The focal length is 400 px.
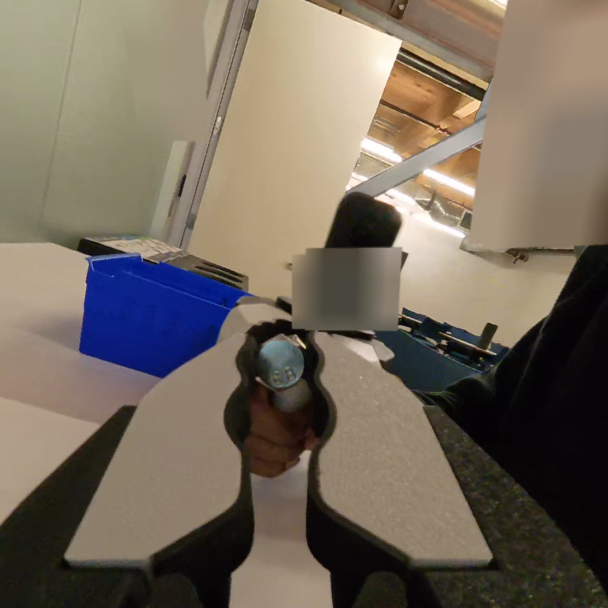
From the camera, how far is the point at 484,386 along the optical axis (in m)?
0.425

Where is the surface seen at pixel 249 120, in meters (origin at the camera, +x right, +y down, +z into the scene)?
(-0.375, -1.137, 2.853)

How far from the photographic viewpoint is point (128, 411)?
0.090 metres

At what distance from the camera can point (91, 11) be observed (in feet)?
3.155

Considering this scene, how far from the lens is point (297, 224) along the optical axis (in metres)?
2.939

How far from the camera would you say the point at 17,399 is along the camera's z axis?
0.935 ft

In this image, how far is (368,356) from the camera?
0.207 meters

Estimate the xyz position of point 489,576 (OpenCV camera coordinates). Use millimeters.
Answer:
(29, 43, 57)

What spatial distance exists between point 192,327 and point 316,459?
362mm

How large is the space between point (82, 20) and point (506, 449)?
1.123 m

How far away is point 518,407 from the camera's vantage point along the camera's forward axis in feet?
1.211

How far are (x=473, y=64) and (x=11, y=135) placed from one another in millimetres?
3525

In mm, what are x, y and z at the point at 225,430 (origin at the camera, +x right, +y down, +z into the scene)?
(-17, 28, 83)

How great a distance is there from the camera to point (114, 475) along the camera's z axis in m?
0.071

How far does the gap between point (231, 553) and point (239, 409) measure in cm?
3.6

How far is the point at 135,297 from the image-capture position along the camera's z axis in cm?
40.7
